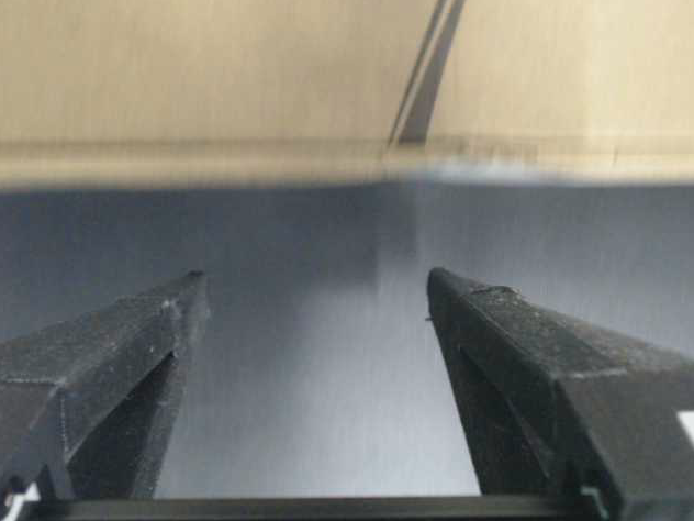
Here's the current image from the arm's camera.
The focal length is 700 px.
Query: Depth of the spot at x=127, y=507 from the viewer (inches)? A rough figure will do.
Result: Approximately 3 in
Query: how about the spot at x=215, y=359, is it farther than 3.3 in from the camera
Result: Yes
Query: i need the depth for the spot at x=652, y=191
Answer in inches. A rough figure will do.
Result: Approximately 8 in
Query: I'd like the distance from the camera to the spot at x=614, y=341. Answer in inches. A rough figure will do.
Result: Approximately 4 in
